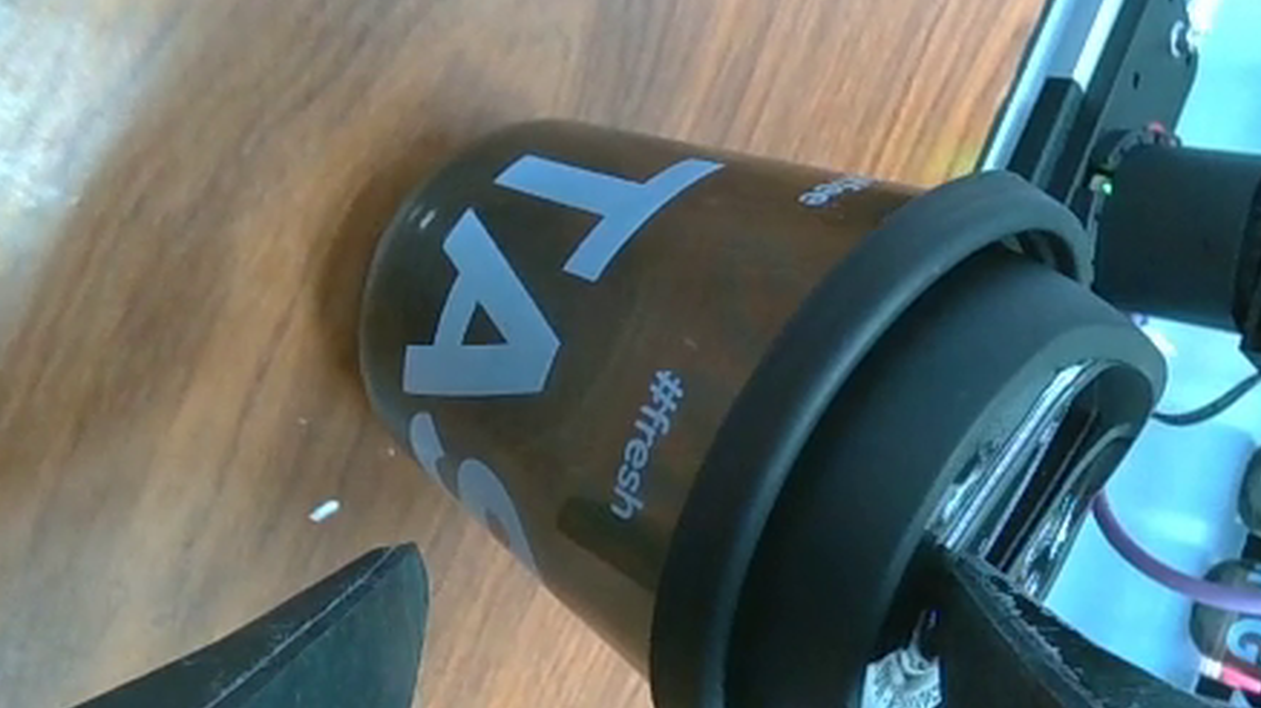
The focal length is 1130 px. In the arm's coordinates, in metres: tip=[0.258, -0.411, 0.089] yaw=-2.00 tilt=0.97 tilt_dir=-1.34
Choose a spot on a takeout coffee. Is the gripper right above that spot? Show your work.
Takeout coffee: pixel (574, 369)
Spot straight below the gripper: (673, 562)
Gap right in the picture ≈ -0.005 m
Gap up in the picture ≈ 0.024 m
Picture right, in the arm's axes = (cos(yaw), sin(yaw)) = (cos(-2.00), sin(-2.00)) = (-0.416, -0.909)
Picture up, in the arm's axes = (-sin(yaw), cos(yaw)) = (0.909, -0.416)
Move = gap right × picture right + gap up × picture up = -0.005 × (-0.416, -0.909) + 0.024 × (0.909, -0.416) = (0.024, -0.005) m
Target = tip + move = (0.258, -0.411) + (0.024, -0.005) = (0.282, -0.416) m
Length of the move = √(0.024² + (-0.005)²) = 0.025 m
Lined up (within 0.02 m)? 0.025 ≥ 0.02, so no
